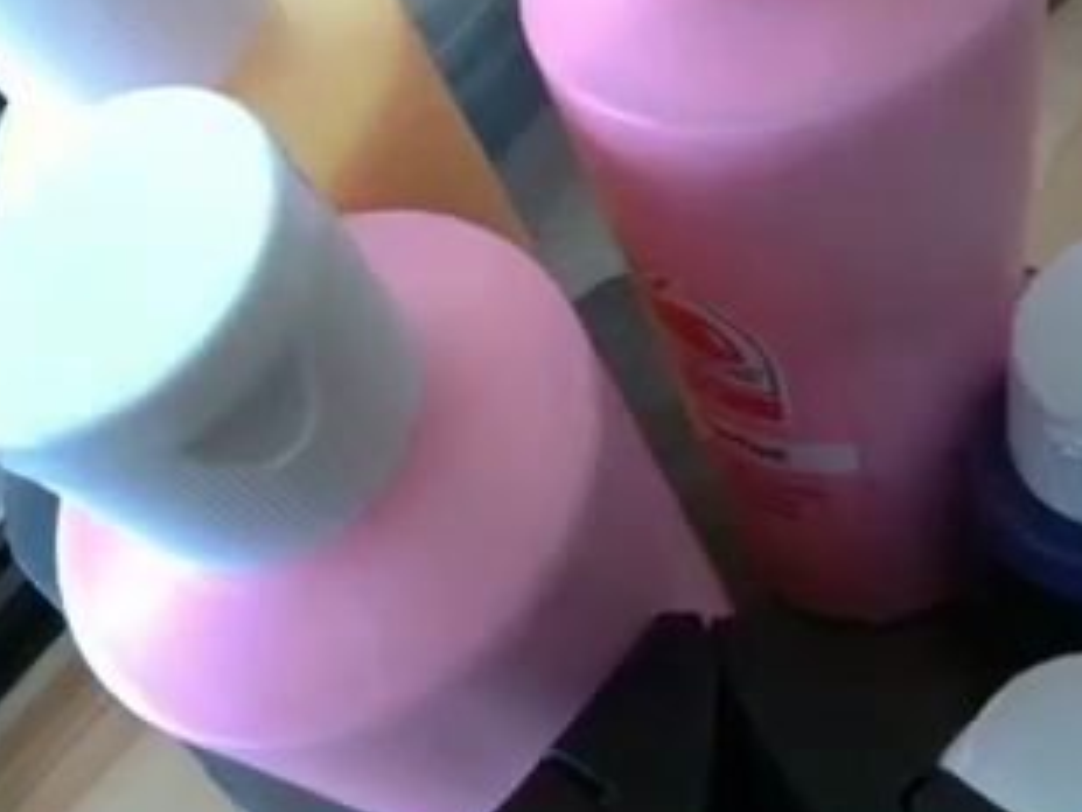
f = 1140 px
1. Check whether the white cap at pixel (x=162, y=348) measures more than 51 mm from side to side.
no
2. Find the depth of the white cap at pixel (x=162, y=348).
around 64 mm
